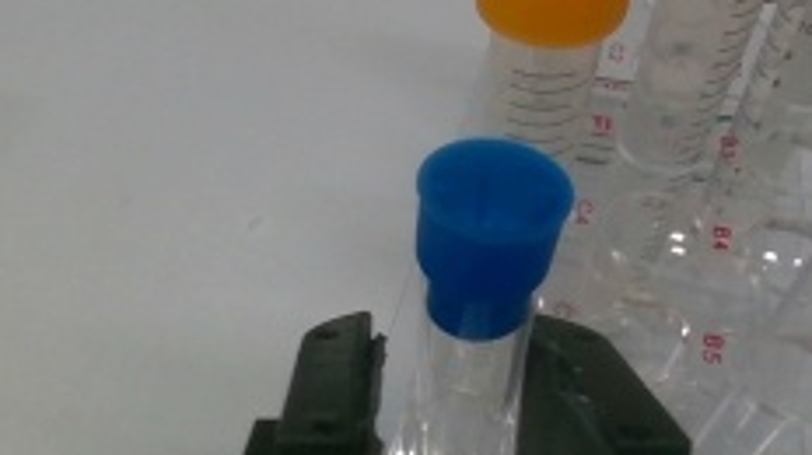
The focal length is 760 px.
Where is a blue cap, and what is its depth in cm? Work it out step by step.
Pixel: (495, 190)
Endpoints: (495, 141), (495, 337)
Size in pixels = 337 − 141 = 196 px
True size ≈ 1.8 cm
Depth = focal length × true size ÷ size in pixels = 760 × 1.8 ÷ 196 = 7.0 cm
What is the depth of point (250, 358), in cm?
20.8
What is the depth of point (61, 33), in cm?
29.6
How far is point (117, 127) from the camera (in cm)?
26.3
